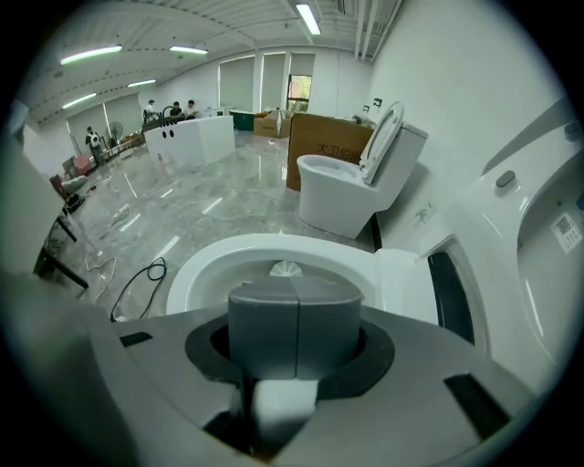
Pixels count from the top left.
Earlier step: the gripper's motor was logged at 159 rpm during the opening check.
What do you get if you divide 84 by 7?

Dividing 84 by 7 gives 12.

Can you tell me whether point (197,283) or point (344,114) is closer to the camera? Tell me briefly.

Point (197,283), by the look of it.

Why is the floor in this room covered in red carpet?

The floor isn't carpeted in red; it is a shiny grey surface that looks like polished tile.

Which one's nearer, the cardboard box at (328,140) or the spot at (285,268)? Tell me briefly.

The nearer one is the spot at (285,268).

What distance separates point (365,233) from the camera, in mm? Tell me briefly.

Looks like 948 mm.

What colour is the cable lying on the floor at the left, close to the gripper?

The cable is black.

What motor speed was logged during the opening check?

159 rpm

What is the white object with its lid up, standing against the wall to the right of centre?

It is a toilet.

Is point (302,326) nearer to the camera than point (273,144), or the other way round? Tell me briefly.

point (302,326)

